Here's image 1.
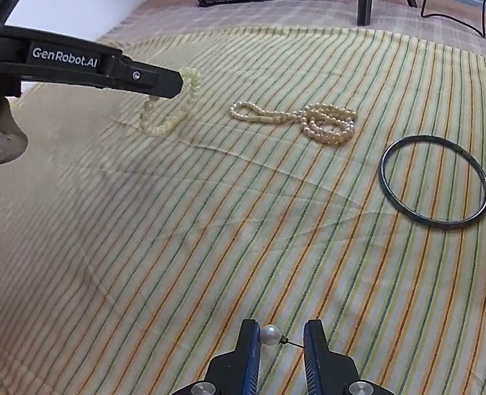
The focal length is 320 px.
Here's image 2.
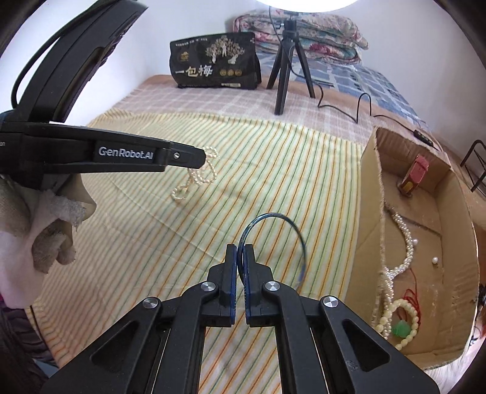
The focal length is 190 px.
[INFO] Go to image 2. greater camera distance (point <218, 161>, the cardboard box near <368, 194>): point <218, 161>
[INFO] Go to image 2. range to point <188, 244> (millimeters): 172
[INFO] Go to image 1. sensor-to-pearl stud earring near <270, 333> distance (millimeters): 125
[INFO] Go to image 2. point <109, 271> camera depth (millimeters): 156
